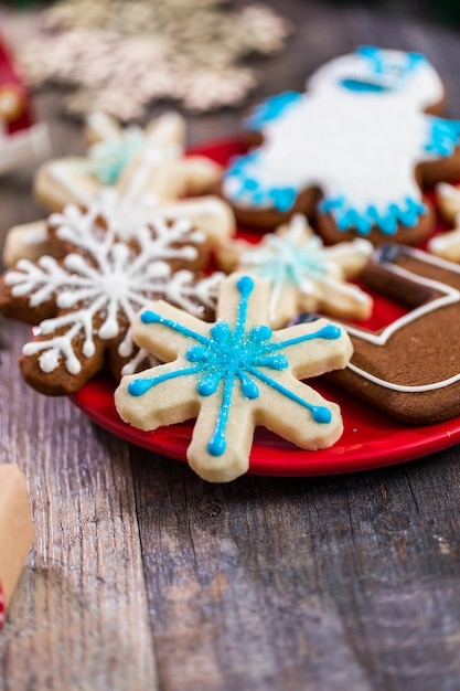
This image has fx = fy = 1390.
How long is the sugar cookie at (x=303, y=272) physically? Round it. Tell me briefly.

Roughly 6 centimetres.

What would you say the width of the snowflake-shaped cookie at (x=234, y=378) is? Round it. Tell me briefly.

Just about 8 centimetres.

How much is the distance from the snowflake-shaped cookie at (x=234, y=378) to the sugar cookie at (x=303, y=272)? Round it. Tell me briefly.

Looks like 8 centimetres.

What distance separates the sugar cookie at (x=303, y=272) from the camera? Round it. Tell me briefly.

57 centimetres from the camera.

